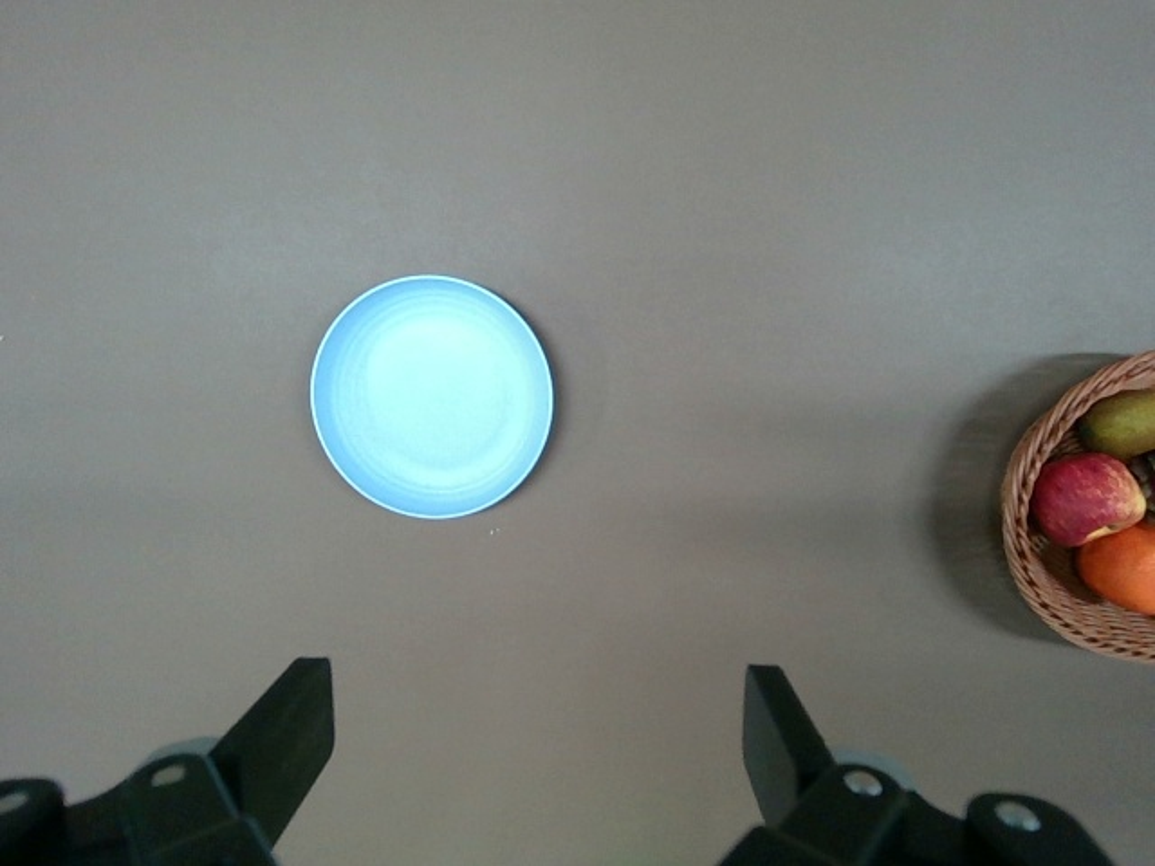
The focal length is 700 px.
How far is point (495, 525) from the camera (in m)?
0.609
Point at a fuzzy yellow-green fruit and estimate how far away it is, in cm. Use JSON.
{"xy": [1116, 428], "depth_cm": 51.9}
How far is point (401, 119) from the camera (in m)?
0.562
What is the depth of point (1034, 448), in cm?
51.7
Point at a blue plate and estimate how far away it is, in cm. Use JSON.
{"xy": [430, 370], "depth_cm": 58.5}
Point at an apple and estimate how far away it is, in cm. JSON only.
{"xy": [1089, 497], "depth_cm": 50.6}
